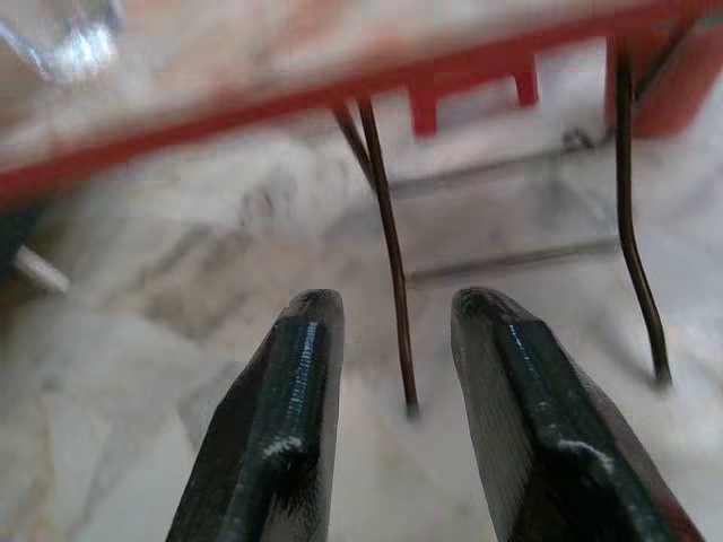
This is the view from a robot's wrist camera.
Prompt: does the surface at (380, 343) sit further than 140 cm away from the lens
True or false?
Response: False

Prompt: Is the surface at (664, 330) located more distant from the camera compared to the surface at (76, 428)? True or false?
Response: False

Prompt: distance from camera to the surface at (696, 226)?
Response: 88.2 cm

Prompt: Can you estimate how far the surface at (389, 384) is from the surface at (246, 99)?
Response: 74.7 cm

